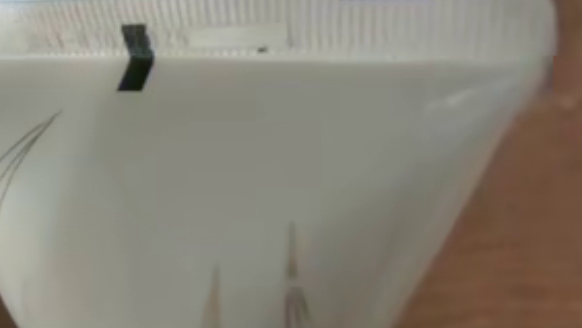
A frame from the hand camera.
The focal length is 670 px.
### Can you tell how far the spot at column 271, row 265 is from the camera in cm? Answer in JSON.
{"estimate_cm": 6.9}

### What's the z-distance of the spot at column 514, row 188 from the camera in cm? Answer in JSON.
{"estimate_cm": 31.4}

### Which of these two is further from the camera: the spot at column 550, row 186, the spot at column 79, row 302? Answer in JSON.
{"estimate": "spot at column 550, row 186"}

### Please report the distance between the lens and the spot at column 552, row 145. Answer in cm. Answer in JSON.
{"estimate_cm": 31.1}

